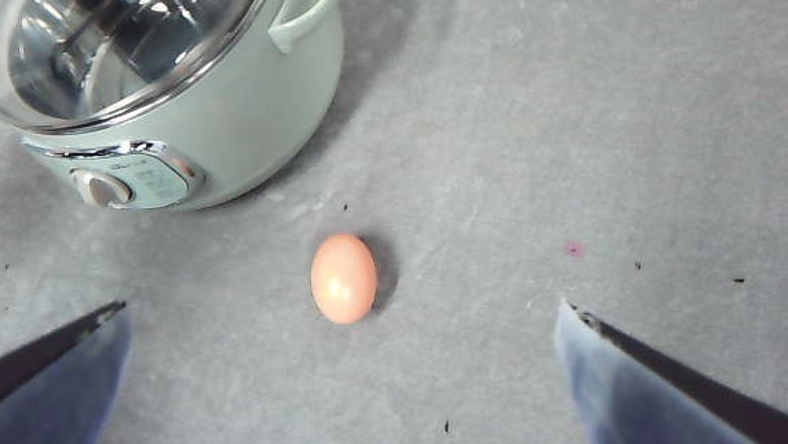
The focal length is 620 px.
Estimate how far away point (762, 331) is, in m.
0.336
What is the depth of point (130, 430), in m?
0.426
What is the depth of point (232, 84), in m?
0.374
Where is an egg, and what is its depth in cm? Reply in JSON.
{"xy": [342, 272], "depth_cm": 38.5}
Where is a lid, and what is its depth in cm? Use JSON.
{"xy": [86, 37], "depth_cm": 48.3}
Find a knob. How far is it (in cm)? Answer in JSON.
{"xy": [101, 189], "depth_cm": 40.9}
